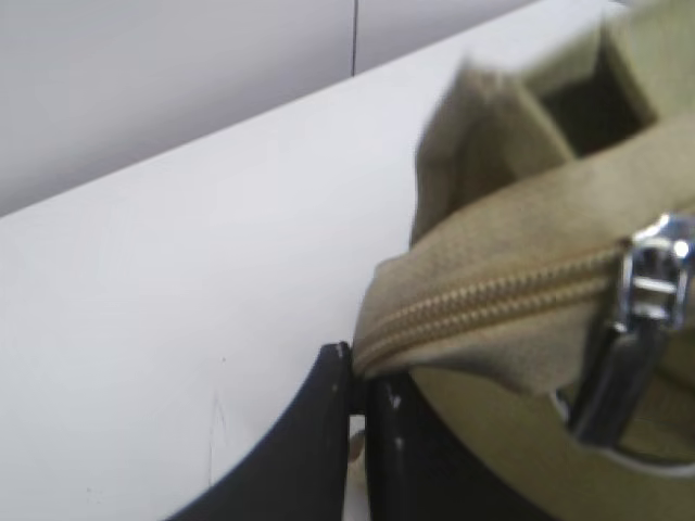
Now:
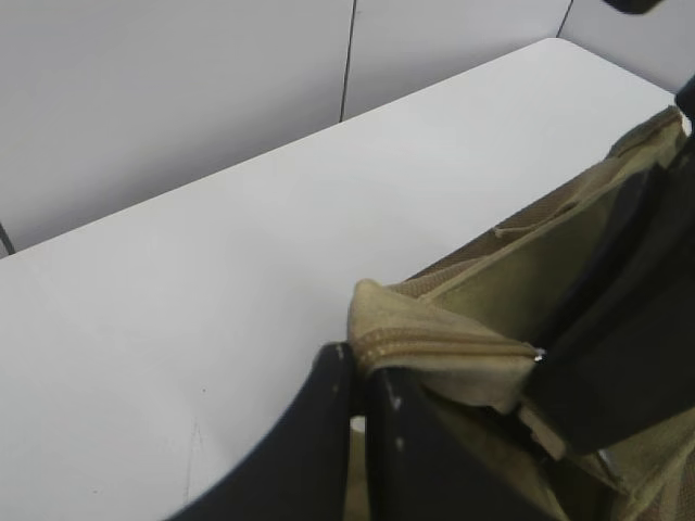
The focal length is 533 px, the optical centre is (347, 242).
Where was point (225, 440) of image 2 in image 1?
[265, 407]
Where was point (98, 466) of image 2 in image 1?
[103, 445]
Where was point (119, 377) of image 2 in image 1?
[130, 341]
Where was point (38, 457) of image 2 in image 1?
[27, 438]
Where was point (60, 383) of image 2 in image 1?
[56, 352]
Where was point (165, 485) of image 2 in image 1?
[191, 465]
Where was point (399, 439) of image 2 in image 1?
on the gripper
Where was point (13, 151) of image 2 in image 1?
out of view
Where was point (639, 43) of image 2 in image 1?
out of view
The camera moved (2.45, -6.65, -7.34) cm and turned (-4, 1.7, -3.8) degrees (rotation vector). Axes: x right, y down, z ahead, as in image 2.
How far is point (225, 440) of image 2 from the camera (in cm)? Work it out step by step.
Same point in image 1: (265, 407)
Lens distortion: small
With the camera's turn undone = (265, 407) rotated by (4, -1.7, 3.8) degrees = (241, 362)
Parallax in y = 362 - 440 = -78 px
Pixels from centre = 362 - 242 = 120 px
Depth = (focal length · move down - pixels from centre · move ahead) / parallax = (533 · (-6.65) - 120 · (-7.34)) / (-78) = (-3544.45 - (-880.8)) / (-78) = -2663.65 / (-78) = 34.1 cm
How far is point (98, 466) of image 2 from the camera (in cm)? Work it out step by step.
Same point in image 1: (103, 445)
Lens distortion: small
With the camera's turn undone = (103, 445) rotated by (4, -1.7, 3.8) degrees = (78, 389)
Parallax in y = 389 - 466 = -77 px
Pixels from centre = 389 - 242 = 147 px
Depth = (focal length · move down - pixels from centre · move ahead) / parallax = (533 · (-6.65) - 147 · (-7.34)) / (-77) = (-3544.45 - (-1078.98)) / (-77) = -2465.47 / (-77) = 32.0 cm
